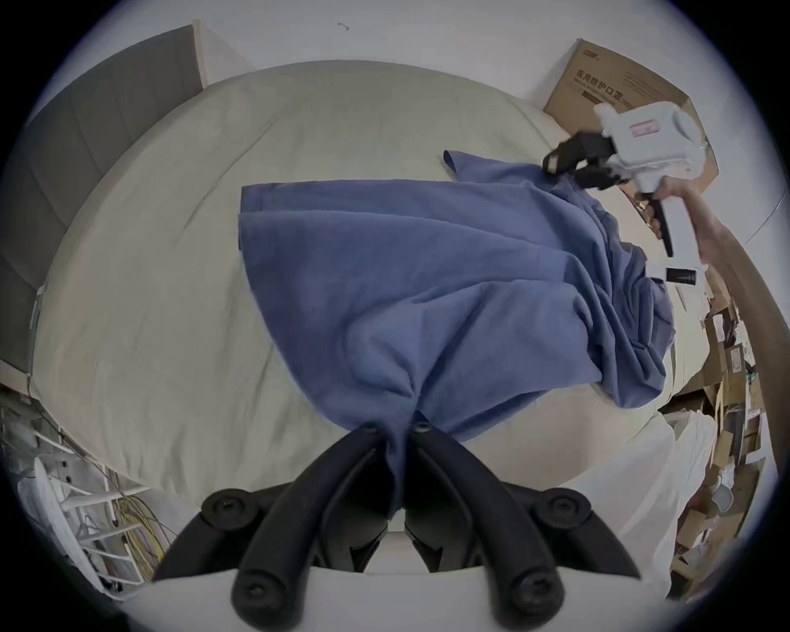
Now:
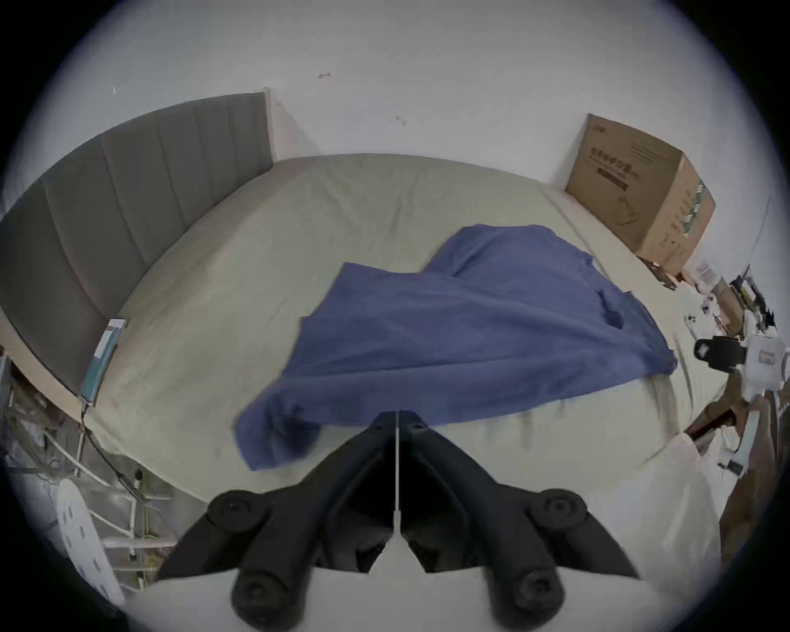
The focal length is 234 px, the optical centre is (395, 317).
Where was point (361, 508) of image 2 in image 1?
on the gripper
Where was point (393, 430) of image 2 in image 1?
on the gripper
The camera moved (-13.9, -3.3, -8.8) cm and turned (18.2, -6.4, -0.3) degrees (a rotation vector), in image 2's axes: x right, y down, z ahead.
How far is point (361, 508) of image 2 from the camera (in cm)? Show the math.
In image 1: it moves with the camera, so can't triangulate
Depth ≈ 6.3 cm
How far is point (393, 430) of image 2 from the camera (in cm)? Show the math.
In image 1: it moves with the camera, so can't triangulate
Depth ≈ 9.2 cm
